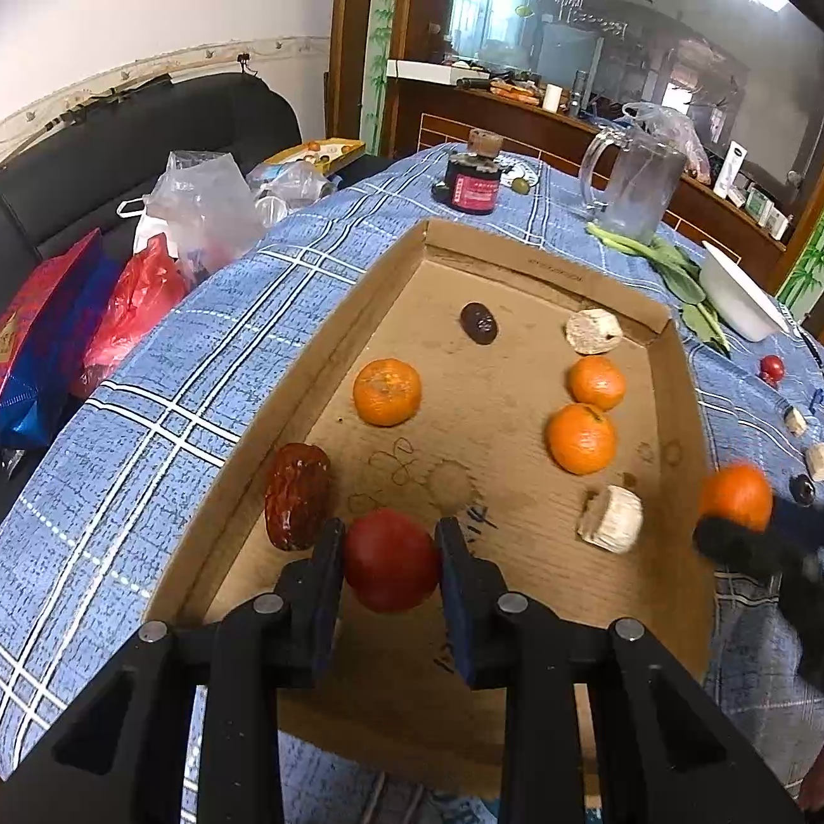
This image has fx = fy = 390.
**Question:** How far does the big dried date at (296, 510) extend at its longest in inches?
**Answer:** 1.7in

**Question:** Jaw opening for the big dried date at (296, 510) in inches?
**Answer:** 1.0in

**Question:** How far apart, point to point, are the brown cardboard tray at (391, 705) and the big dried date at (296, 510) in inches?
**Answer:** 3.3in

